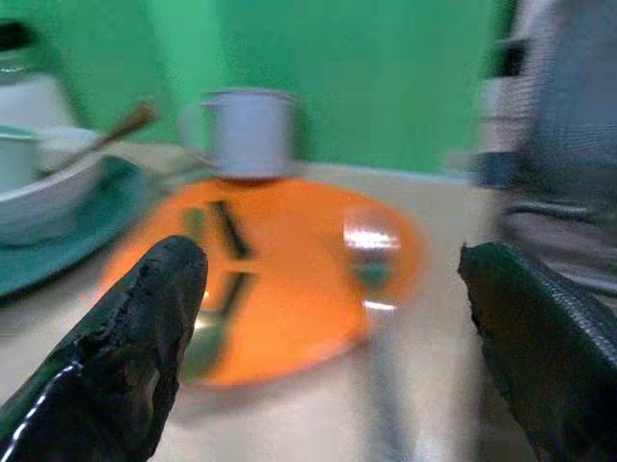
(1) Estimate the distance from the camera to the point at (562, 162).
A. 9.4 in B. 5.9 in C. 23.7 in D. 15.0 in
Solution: C.
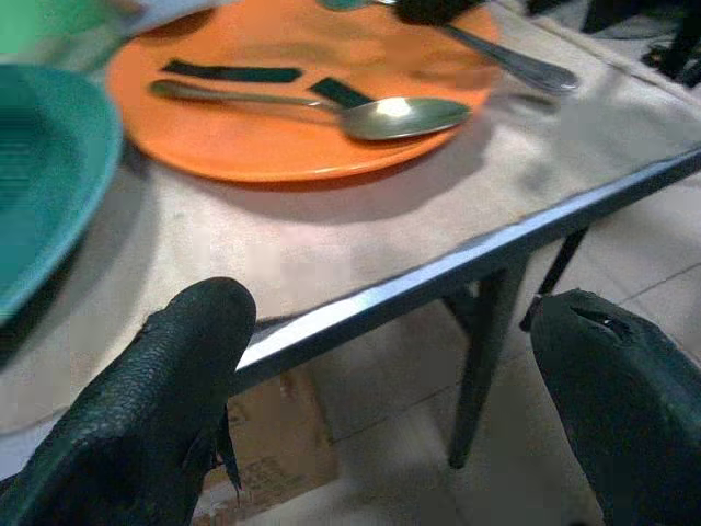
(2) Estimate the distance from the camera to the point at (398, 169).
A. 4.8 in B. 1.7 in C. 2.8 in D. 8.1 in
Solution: D.
